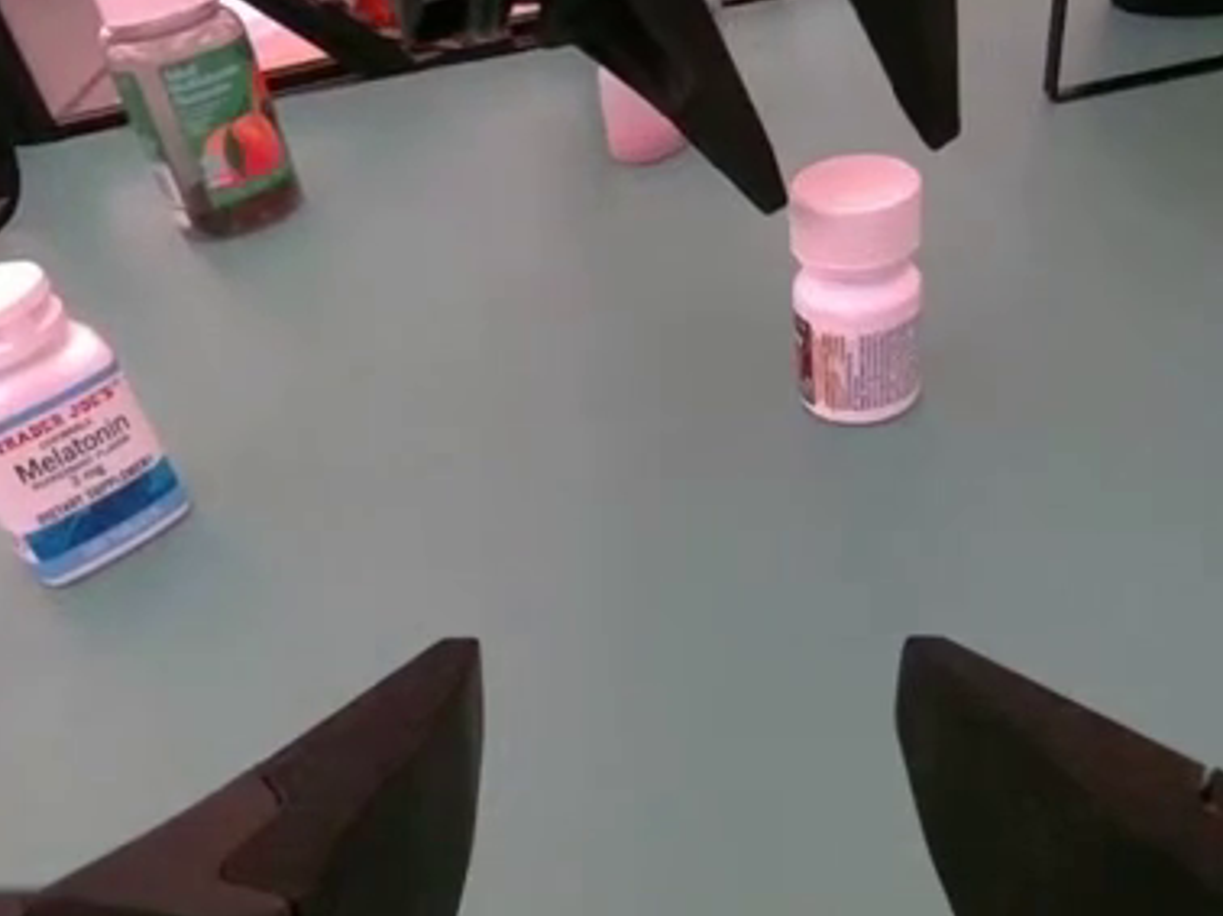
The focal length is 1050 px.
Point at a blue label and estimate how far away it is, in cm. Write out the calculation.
Location: (82, 538)
Endpoints: (35, 565), (179, 484)
Size in the image = sqrt((179 - 35)^2 + (565 - 484)^2) = 165 px
Physical size ≈ 4.6 cm
Distance from the camera = focal length * physical size / size in the image = 1050 * 4.6 / 165 = 29.3 cm
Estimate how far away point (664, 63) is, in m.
0.25
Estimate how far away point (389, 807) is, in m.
0.07
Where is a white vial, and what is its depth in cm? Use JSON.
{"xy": [33, 409], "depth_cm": 28.1}
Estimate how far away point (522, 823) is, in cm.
21.7
